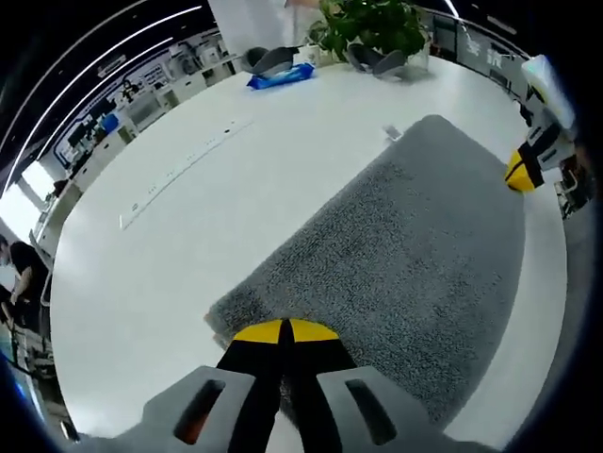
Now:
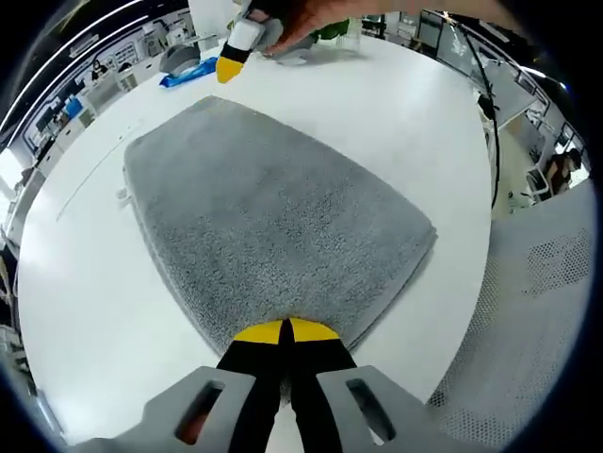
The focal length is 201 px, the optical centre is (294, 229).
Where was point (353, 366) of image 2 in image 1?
on the gripper
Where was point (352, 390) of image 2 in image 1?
on the gripper
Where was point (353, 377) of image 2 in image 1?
on the gripper
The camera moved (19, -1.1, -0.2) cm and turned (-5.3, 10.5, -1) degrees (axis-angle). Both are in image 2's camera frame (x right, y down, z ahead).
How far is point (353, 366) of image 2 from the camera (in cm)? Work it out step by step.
Same point in image 1: it moves with the camera, so can't triangulate
Estimated depth: about 6.1 cm
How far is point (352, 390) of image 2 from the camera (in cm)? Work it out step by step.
Same point in image 1: it moves with the camera, so can't triangulate
Estimated depth: about 5.2 cm
